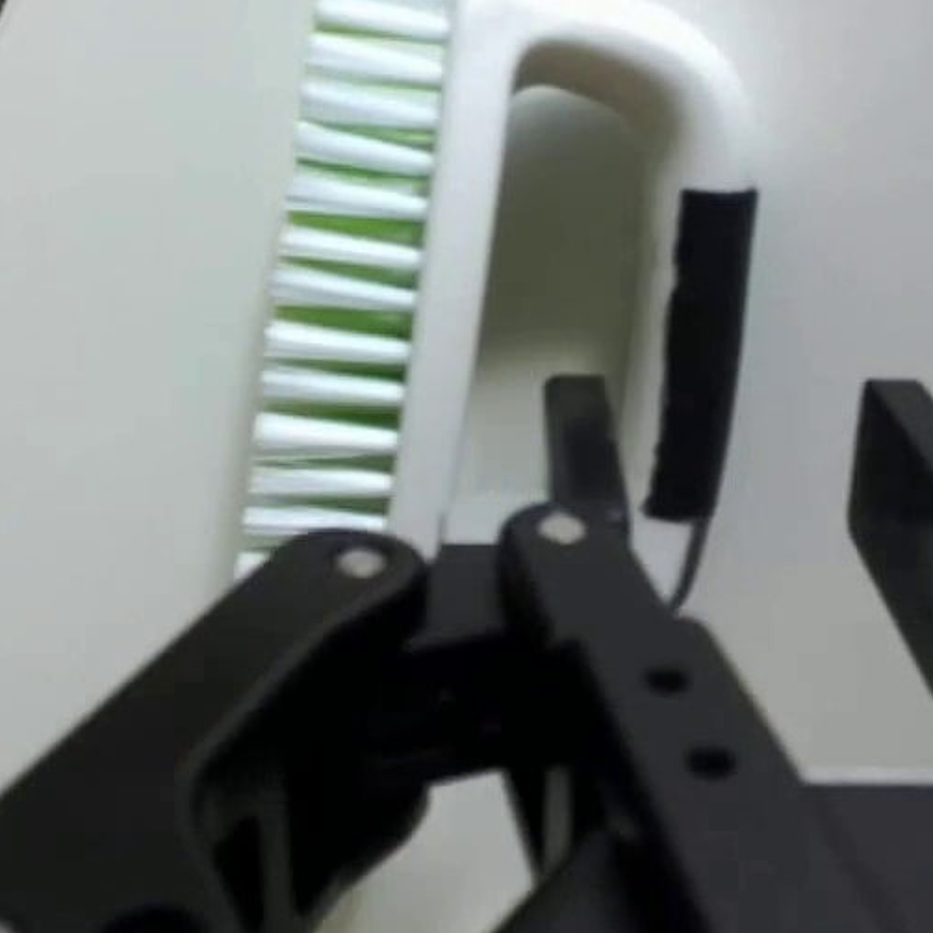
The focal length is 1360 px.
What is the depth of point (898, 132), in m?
0.199
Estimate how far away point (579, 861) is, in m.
0.088
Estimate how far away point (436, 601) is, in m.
0.123
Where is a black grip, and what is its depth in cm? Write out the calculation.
Location: (709, 347)
Opposite edges: (682, 522), (720, 192)
Size in pixels = sqrt((720 - 682)^2 + (522 - 192)^2) = 332 px
Real size ≈ 4.8 cm
Distance = focal length * real size / size in pixels = 1360 * 4.8 / 332 = 19.7 cm
